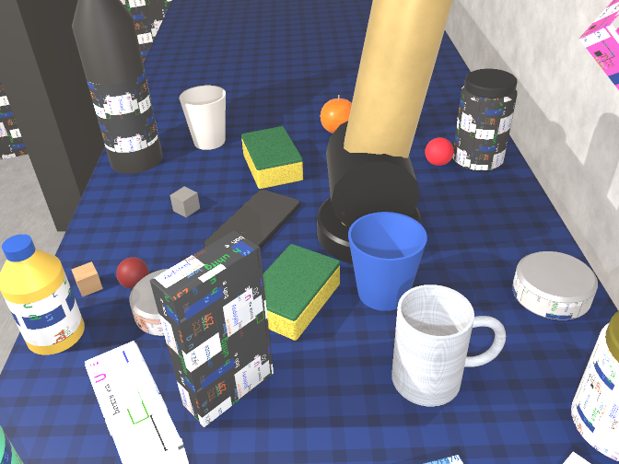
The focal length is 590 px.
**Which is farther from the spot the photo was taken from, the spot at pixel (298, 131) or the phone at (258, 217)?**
The spot at pixel (298, 131)

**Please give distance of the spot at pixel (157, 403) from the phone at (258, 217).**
0.464m

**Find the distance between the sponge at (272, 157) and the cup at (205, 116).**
0.146m

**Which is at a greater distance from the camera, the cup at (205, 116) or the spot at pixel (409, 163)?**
The cup at (205, 116)

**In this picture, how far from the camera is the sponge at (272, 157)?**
0.897m

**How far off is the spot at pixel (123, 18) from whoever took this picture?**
0.823m

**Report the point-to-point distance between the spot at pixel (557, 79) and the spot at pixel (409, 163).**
0.680m

